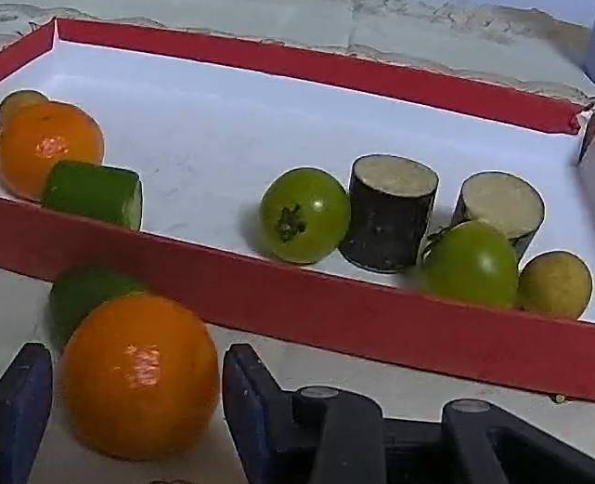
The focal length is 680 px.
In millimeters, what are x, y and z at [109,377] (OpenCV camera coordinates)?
(-41, 31, 150)

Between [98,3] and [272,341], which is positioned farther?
[98,3]

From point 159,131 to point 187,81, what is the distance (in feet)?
0.178

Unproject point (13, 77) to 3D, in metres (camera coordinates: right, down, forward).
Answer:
(-0.148, -0.087, 0.338)

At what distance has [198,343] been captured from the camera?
15.7 centimetres

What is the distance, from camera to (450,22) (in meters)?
0.598

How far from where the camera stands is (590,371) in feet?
0.697

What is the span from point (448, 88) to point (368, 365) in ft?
0.635

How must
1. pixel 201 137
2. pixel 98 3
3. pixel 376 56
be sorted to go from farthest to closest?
pixel 98 3
pixel 376 56
pixel 201 137

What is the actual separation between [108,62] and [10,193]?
13.5 centimetres

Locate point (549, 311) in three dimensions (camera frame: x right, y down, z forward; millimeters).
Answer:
(92, 25, 238)

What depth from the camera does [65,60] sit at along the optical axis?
0.379 meters

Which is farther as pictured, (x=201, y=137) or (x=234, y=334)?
(x=201, y=137)

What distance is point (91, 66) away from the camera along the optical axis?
14.93 inches

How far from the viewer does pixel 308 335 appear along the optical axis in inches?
8.73

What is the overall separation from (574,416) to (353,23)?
406 mm

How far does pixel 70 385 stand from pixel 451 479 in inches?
4.02

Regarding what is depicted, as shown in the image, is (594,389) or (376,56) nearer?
(594,389)

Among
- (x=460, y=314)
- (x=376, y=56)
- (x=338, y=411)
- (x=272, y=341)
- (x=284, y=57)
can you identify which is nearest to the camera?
(x=338, y=411)

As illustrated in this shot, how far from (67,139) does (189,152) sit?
7.3 cm

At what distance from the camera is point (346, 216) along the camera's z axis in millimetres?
255

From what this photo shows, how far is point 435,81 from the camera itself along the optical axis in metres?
0.363

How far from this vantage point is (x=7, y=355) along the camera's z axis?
0.200 metres
